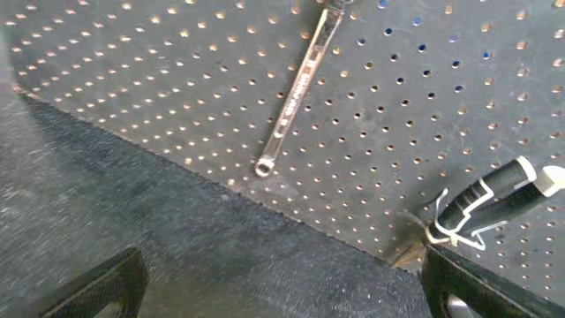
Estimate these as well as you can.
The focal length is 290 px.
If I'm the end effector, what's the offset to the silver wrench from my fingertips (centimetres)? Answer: Travel 2.8 cm right, 7.7 cm up and 15.1 cm forward.
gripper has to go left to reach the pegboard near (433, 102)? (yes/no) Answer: no
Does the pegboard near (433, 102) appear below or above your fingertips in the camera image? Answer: In the camera image, the pegboard near (433, 102) is above the fingertips.
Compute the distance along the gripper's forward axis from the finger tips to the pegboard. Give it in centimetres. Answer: About 14.7 cm, forward only.
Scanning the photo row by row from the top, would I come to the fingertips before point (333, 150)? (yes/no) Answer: No.
